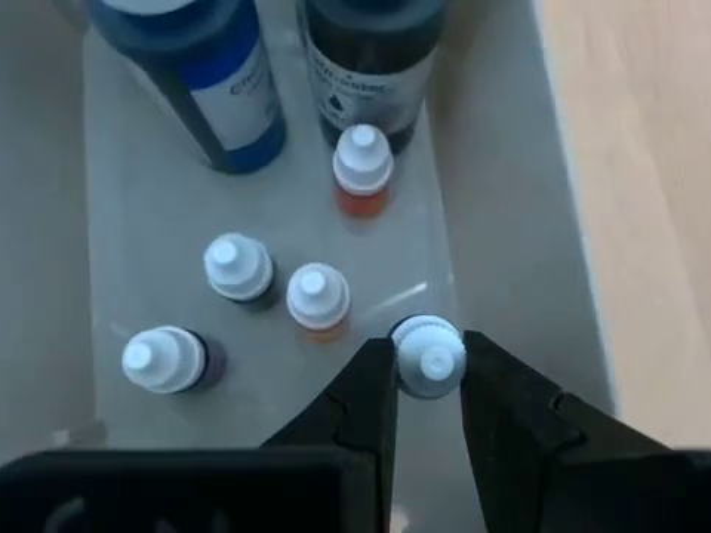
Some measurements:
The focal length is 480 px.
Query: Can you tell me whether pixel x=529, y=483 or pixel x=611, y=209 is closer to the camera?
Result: pixel x=529, y=483
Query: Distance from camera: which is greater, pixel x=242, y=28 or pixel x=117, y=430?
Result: pixel x=117, y=430
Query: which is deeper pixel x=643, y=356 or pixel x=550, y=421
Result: pixel x=643, y=356
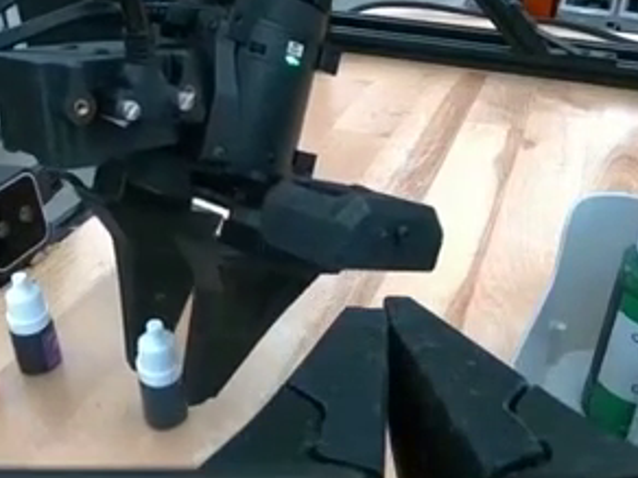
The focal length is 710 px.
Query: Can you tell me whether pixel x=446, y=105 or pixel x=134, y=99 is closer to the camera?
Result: pixel x=134, y=99
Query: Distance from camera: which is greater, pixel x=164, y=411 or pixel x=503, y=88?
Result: pixel x=503, y=88
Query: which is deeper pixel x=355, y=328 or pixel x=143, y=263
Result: pixel x=143, y=263
